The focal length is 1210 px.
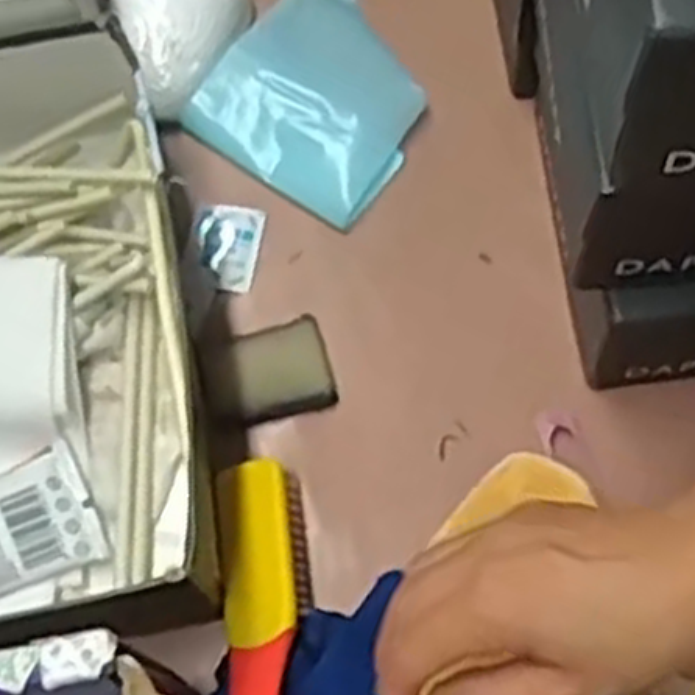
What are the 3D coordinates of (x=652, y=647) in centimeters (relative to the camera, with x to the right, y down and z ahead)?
(10.0, 9.9, 39.1)

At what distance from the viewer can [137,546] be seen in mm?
551

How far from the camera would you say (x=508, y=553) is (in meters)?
0.403

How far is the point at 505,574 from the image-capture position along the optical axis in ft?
1.311

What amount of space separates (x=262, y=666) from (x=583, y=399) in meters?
0.194

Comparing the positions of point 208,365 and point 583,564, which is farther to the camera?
point 208,365

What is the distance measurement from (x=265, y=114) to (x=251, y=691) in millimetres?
284

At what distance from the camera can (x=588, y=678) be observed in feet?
1.296

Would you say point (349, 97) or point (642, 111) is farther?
point (349, 97)

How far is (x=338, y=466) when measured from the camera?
567 millimetres

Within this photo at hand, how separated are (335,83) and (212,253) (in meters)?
0.107

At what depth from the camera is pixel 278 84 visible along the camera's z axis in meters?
0.623

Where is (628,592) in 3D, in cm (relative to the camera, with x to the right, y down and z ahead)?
(9.2, 8.1, 39.2)

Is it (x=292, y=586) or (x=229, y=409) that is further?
(x=229, y=409)

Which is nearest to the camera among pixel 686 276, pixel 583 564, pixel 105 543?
pixel 583 564

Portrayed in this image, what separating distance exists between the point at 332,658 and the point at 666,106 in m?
0.274

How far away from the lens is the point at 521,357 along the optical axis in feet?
1.909

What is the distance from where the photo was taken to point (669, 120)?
0.361 metres

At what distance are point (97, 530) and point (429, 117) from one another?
0.857ft

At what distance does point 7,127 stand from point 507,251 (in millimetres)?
262

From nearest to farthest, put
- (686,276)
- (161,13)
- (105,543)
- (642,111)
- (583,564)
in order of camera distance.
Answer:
(642,111) → (583,564) → (686,276) → (105,543) → (161,13)

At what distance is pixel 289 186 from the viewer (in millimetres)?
610

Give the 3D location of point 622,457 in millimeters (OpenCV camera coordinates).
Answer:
(128, 51, 558)
